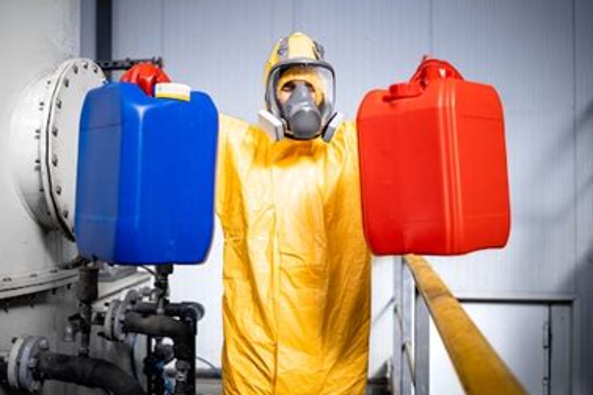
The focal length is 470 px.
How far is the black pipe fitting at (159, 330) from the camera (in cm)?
118.1
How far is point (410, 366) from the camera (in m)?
1.38
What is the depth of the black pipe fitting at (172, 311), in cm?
126.9
